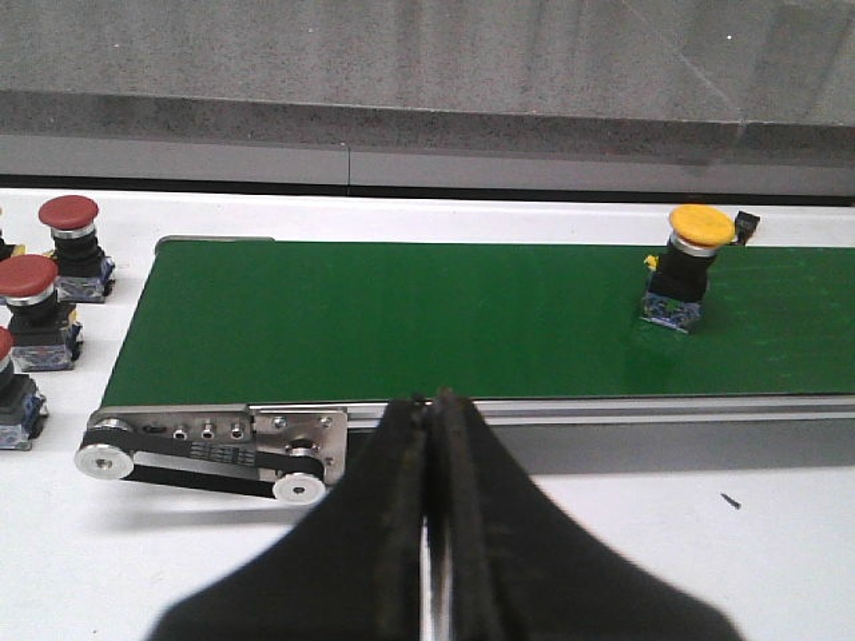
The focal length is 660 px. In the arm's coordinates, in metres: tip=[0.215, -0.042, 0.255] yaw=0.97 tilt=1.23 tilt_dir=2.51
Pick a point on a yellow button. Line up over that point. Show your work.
Yellow button: at (688, 261)
Where the gripper would land: below the image
Offset right in the image ~ 0.177 m
Offset up in the image ~ 0.257 m
Image right, in the arm's axes = (cos(yaw), sin(yaw)) = (cos(0.97), sin(0.97)) = (0.565, 0.825)
Image up, in the arm's axes = (-sin(yaw), cos(yaw)) = (-0.825, 0.565)
Move = offset right * image right + offset up * image up = 0.177 * (0.565, 0.825) + 0.257 * (-0.825, 0.565) = (-0.112, 0.291) m
New position = tip + move = (0.215, -0.042) + (-0.112, 0.291) = (0.103, 0.249) m
Distance to move = sqrt((-0.112)**2 + 0.291**2) = 0.312 m
Lined up before the move (within 0.02 m)? 0.312 >= 0.02, so no
